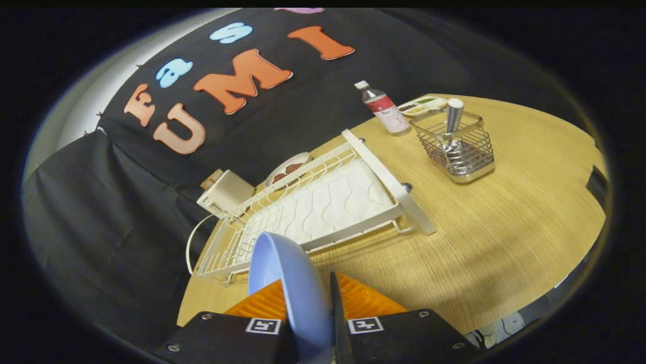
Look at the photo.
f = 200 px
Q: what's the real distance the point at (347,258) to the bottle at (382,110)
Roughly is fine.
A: 38 cm.
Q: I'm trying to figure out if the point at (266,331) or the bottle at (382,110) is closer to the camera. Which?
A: The point at (266,331).
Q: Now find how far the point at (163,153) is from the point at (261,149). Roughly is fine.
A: 52 cm.
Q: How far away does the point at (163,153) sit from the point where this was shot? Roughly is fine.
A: 76 cm.
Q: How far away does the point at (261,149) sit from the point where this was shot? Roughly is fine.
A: 80 cm.
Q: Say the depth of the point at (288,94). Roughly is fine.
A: 69 cm.
